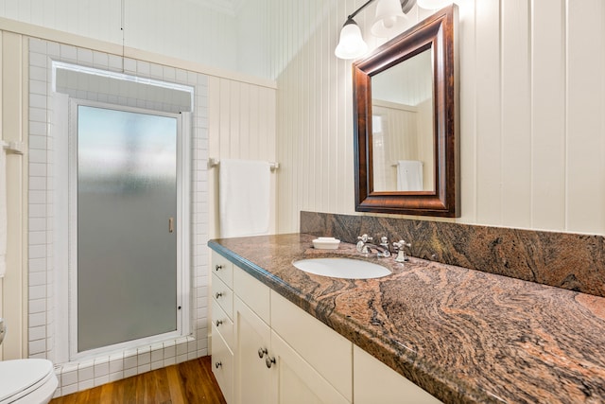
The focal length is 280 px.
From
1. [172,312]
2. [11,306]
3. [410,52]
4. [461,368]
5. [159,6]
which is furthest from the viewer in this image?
[159,6]

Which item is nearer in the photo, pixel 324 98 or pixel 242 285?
pixel 242 285

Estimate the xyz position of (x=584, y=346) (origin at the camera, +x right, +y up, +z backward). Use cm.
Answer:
(44, -23, -45)

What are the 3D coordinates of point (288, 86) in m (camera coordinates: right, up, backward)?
(-0.10, 0.87, -2.13)

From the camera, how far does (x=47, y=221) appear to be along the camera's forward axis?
162 centimetres

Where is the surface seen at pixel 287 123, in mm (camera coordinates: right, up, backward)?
(-111, 592, -2139)

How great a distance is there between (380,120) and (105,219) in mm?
1751

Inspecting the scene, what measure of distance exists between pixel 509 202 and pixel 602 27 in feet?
1.52

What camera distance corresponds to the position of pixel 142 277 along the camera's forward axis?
1906 millimetres

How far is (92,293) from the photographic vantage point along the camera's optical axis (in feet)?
5.82

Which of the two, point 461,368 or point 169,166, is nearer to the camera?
point 461,368

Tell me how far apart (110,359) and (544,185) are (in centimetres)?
232

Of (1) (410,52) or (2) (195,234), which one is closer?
(1) (410,52)

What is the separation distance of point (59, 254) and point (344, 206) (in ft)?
5.62

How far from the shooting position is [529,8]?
0.81m

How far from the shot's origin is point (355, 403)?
0.57 m

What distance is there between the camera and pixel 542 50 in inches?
30.7

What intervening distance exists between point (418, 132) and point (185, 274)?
177 cm

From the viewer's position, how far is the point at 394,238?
4.07 ft

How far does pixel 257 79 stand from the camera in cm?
223

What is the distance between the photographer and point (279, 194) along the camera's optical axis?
2.29 metres

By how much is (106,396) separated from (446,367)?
1995 millimetres

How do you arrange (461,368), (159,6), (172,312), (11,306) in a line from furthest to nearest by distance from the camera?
(159,6) → (172,312) → (11,306) → (461,368)
